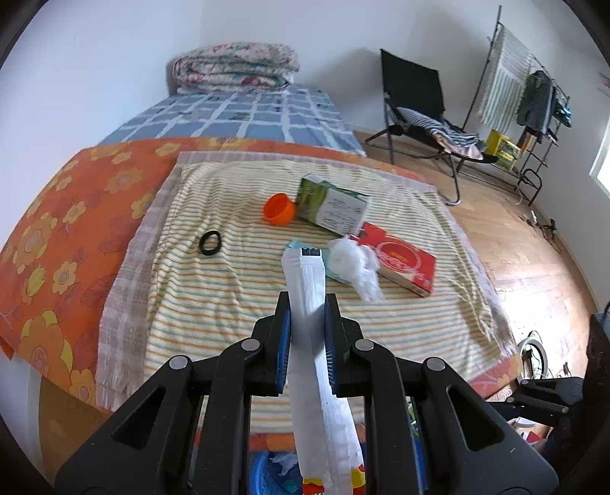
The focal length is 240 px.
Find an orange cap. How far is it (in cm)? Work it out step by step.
Position in the image: (278, 210)
Edges: (266, 221), (291, 200)
Span in pixels = sqrt((291 - 266)^2 + (221 - 200)^2) = 33 px
Real span: about 4.5 cm
Depth = focal length * real span / span in pixels = 240 * 4.5 / 33 = 32.7 cm
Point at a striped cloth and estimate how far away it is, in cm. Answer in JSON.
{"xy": [206, 305], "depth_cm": 24.1}
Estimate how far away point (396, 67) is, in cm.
122.4
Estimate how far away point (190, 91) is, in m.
1.028
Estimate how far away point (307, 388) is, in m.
0.094
